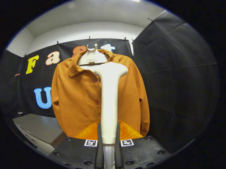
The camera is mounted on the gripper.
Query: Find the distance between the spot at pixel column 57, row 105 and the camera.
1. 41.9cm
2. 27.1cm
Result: 2.
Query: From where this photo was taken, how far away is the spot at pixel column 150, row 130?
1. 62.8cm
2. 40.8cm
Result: 1.
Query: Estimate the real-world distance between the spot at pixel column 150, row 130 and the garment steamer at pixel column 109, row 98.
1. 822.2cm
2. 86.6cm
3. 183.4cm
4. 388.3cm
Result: 2.
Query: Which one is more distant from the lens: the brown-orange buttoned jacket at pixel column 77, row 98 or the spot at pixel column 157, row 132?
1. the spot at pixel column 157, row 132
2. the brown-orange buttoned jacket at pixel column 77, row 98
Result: 1.
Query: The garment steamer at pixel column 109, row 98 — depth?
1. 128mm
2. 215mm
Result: 1.
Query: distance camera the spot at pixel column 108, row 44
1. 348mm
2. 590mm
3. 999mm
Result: 3.
